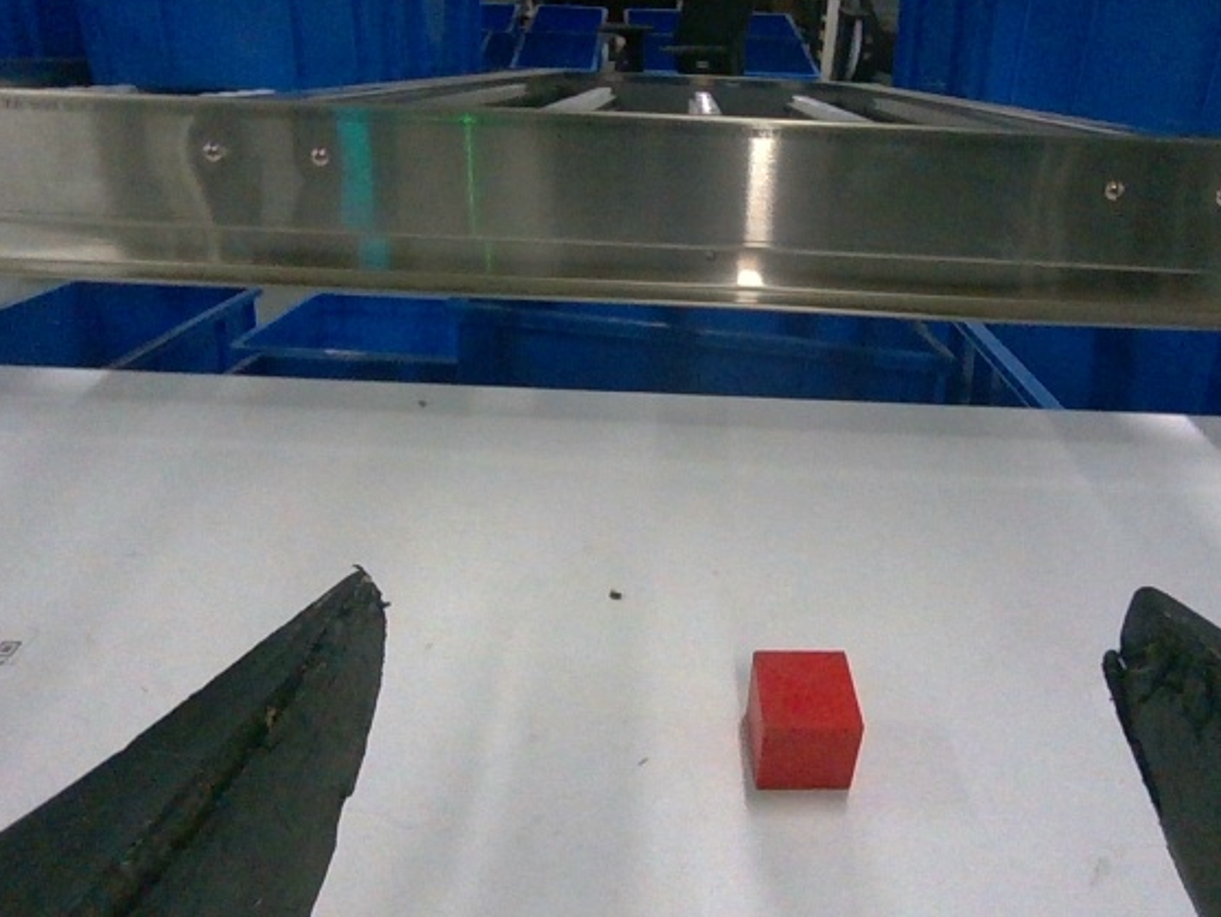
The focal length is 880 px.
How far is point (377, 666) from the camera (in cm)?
9.9
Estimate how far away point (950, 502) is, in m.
0.476
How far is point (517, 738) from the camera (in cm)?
33.1
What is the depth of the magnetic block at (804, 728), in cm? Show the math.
True size: about 4.8 cm
Opposite edges: (804, 651), (804, 788)
Apparent size = 788 - 651 = 137 px
Distance from the camera = focal length * true size / apparent size = 880 * 4.8 / 137 = 30.8 cm
